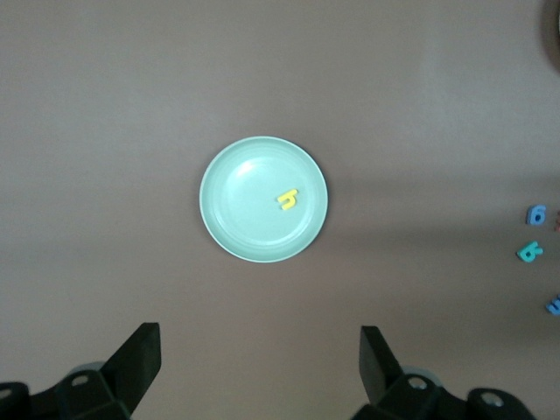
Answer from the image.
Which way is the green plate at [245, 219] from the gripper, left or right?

left

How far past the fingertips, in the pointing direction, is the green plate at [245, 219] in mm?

approximately 397 mm

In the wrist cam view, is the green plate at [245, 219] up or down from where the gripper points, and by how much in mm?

up by 19 mm

